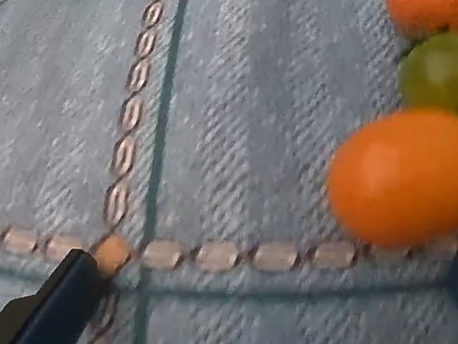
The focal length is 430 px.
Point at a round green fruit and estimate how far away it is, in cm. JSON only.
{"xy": [453, 72], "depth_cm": 11.4}
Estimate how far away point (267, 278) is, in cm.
11.1
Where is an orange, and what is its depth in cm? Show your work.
Position in the image: (413, 173)
Edge pixels: (391, 115), (430, 239)
Apparent span = √((430 - 391)² + (239 - 115)²) = 130 px
Actual span ≈ 3.2 cm
Distance = focal length × actual span / apparent span = 430 × 3.2 / 130 = 10.6 cm
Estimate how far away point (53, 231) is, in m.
0.118
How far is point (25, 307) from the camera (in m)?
0.076
